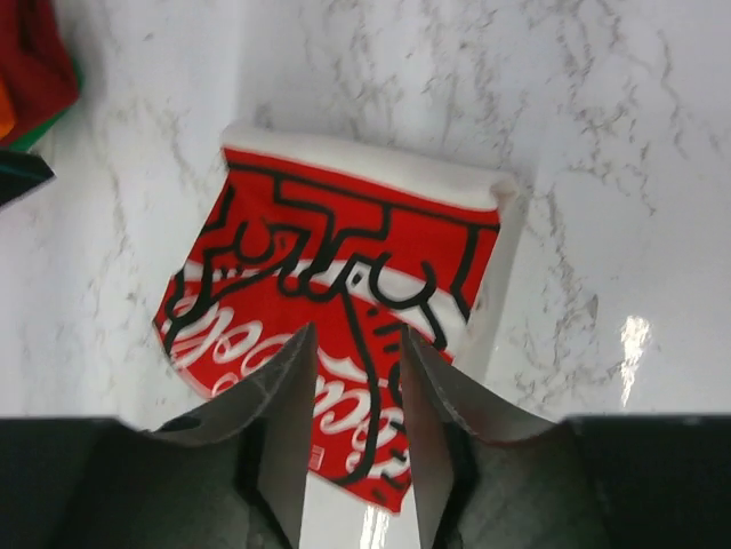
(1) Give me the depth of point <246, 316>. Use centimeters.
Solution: I'd estimate 30.3 cm.
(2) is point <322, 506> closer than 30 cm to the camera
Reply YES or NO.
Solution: NO
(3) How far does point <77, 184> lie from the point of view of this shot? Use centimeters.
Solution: It's roughly 47.3 cm from the lens.
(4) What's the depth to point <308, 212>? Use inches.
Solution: Somewhere near 12.1 in.
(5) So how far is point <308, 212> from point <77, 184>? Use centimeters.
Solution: I'd say 32.1 cm.
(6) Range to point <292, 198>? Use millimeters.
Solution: Looks like 310 mm.
